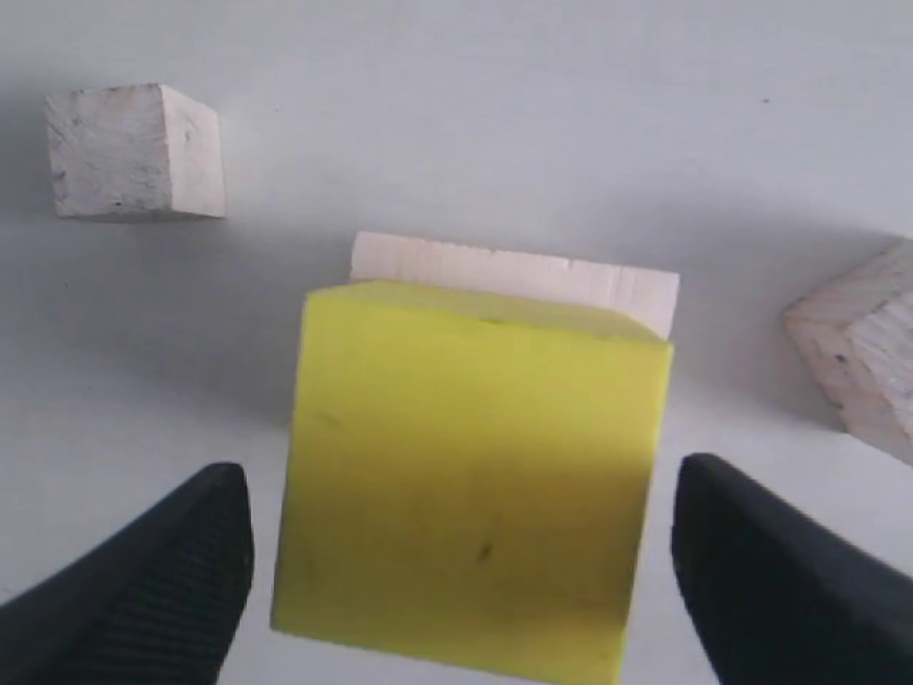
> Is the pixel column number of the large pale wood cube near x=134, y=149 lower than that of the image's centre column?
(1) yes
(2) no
1
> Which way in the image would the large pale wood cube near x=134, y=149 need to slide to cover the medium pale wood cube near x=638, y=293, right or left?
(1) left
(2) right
2
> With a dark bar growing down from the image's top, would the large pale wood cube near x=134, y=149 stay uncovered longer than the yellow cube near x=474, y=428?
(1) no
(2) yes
1
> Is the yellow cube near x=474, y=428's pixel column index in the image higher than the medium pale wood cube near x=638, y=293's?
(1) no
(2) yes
1
